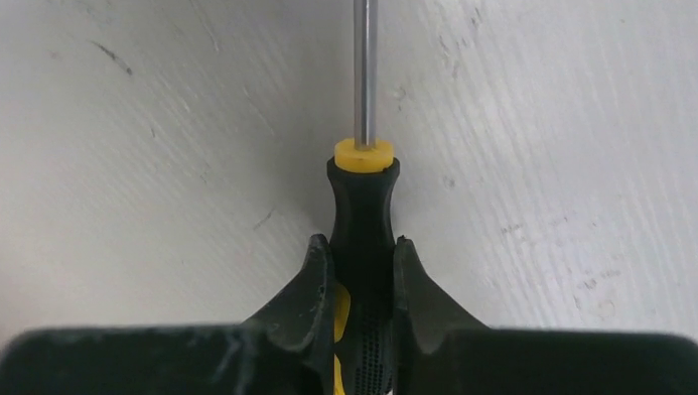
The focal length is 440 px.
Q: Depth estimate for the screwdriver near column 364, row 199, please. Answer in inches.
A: 5.0 in
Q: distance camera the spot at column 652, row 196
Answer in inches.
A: 5.9 in
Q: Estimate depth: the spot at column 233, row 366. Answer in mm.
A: 33 mm
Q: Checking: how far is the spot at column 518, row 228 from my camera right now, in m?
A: 0.158 m
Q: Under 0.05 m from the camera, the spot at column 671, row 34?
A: No
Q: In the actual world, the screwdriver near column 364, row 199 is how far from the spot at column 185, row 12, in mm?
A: 72 mm
